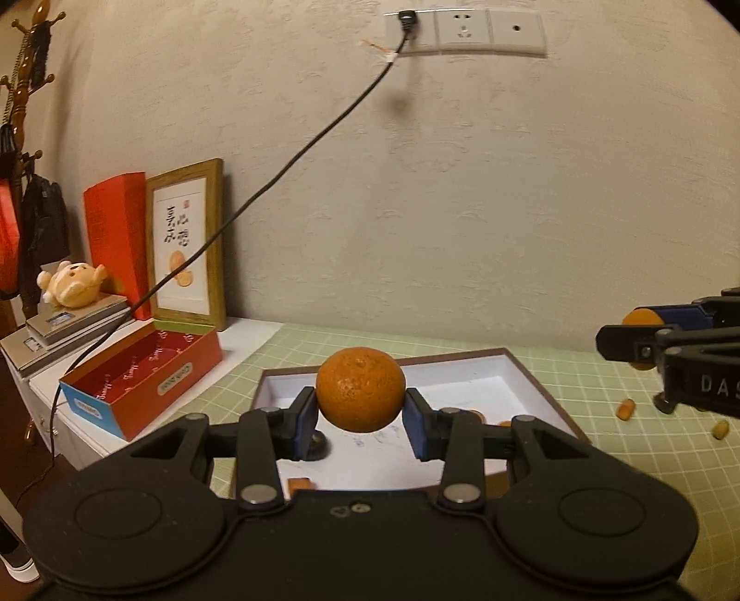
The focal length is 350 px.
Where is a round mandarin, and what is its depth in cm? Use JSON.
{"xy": [361, 389], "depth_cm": 14.0}
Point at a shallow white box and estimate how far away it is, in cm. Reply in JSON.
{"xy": [462, 389], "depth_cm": 44.2}
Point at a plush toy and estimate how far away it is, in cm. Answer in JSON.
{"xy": [74, 289], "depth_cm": 61.8}
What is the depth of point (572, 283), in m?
0.495
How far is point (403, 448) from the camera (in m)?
0.347
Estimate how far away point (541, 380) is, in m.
0.443
